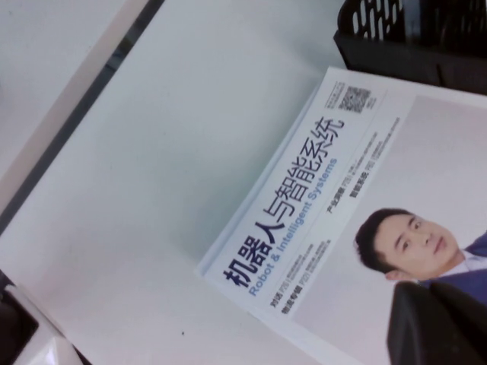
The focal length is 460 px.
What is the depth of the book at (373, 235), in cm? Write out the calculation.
Real size: about 22.8 cm
Opposite edges: (300, 348), (468, 93)
Size in pixels = sqrt((468 - 300)^2 + (348 - 93)^2) = 305 px
Depth = focal length * real size / size in pixels = 460 * 22.8 / 305 = 34.4 cm
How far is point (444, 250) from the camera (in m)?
0.311
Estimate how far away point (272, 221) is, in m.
0.382
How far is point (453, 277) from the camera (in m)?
0.301
